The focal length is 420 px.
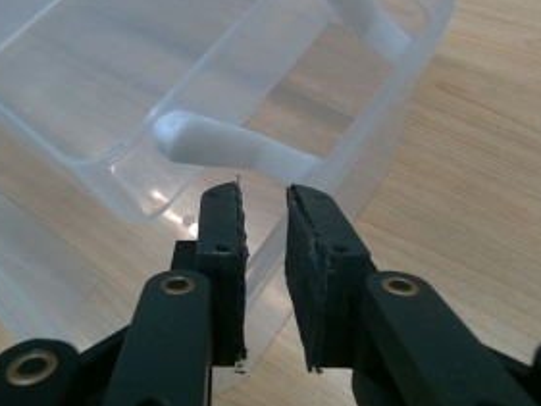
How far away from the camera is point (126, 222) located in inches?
9.19

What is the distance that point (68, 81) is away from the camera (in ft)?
0.96

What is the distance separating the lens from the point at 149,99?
278 mm

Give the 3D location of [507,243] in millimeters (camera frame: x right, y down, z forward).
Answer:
(111, 19, 211)

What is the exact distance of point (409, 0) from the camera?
29.5 centimetres

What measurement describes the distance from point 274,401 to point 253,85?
0.19 m

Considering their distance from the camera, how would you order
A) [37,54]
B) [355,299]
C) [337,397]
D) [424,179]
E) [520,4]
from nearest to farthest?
[355,299], [337,397], [424,179], [520,4], [37,54]

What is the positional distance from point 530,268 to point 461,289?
3.3 cm

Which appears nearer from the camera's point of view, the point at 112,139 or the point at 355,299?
the point at 355,299

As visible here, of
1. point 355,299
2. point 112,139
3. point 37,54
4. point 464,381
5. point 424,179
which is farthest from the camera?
point 37,54

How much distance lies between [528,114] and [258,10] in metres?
0.19

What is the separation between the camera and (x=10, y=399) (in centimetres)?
4.8

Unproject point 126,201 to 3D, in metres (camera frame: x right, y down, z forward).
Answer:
(-0.085, -0.001, 0.239)

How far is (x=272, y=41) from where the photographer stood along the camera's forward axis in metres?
0.29

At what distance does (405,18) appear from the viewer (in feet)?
0.94

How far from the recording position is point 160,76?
28.8 centimetres

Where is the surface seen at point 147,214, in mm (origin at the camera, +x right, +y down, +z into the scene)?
(-71, 7, 234)

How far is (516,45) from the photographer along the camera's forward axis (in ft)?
0.89

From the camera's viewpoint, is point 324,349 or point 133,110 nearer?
point 324,349

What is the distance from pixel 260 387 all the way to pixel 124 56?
246 mm

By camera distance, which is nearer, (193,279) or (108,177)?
(193,279)

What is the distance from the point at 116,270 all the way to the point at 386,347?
0.19 metres

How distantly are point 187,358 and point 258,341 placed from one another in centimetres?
14.9
